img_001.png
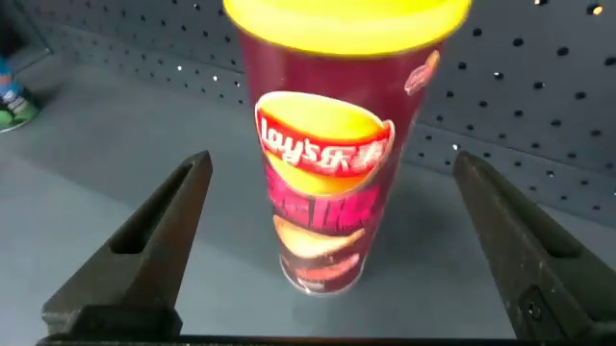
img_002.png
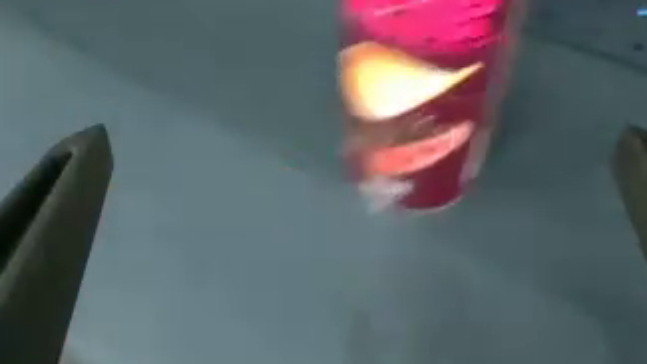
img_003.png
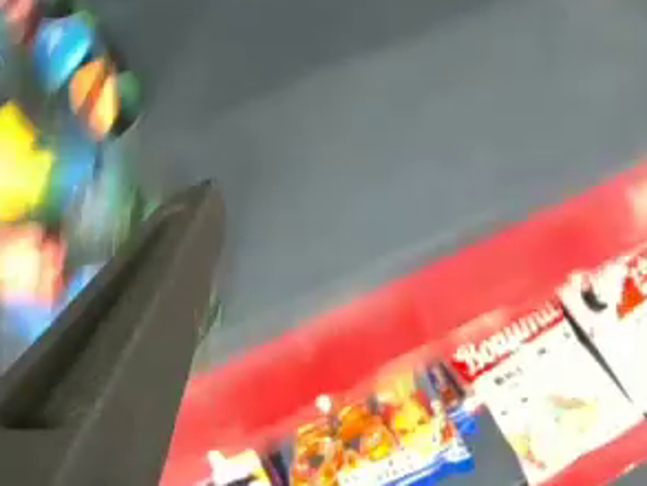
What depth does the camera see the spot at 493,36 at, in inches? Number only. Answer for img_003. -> 15.0
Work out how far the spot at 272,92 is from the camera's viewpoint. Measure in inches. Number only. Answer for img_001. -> 3.6
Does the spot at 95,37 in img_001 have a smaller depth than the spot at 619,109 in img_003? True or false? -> false
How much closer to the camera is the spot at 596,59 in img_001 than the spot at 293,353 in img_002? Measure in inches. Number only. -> 3.0
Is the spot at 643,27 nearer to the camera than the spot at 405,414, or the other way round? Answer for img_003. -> spot at 643,27
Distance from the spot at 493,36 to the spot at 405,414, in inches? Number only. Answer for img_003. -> 15.4
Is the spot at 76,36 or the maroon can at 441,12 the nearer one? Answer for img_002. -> maroon can at 441,12
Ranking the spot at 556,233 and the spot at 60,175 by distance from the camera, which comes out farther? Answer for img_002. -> spot at 556,233
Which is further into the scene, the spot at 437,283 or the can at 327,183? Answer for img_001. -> spot at 437,283
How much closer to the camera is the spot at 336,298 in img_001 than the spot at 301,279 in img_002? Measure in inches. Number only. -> 2.5
